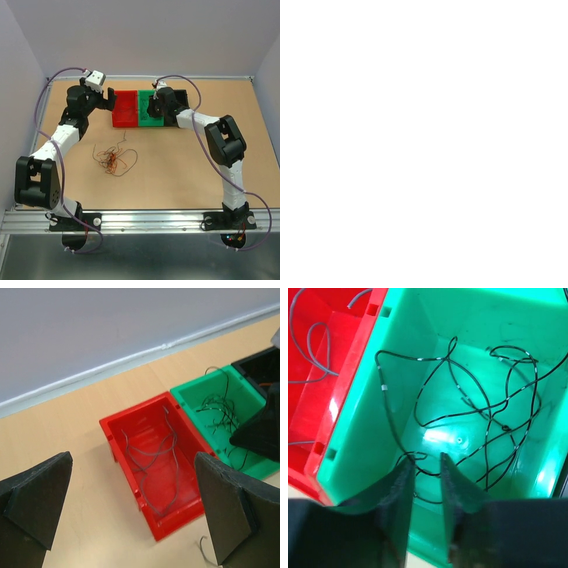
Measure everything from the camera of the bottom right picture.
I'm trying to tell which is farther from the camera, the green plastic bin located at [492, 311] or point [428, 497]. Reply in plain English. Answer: Of the green plastic bin located at [492, 311] and point [428, 497], the one farther from the camera is the green plastic bin located at [492, 311].
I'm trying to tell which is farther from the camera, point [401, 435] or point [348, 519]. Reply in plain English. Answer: Of point [401, 435] and point [348, 519], the one farther from the camera is point [401, 435].
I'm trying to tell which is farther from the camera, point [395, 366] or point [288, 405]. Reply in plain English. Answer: Of point [395, 366] and point [288, 405], the one farther from the camera is point [288, 405].
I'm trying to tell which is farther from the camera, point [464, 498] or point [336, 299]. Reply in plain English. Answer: Of point [464, 498] and point [336, 299], the one farther from the camera is point [336, 299].
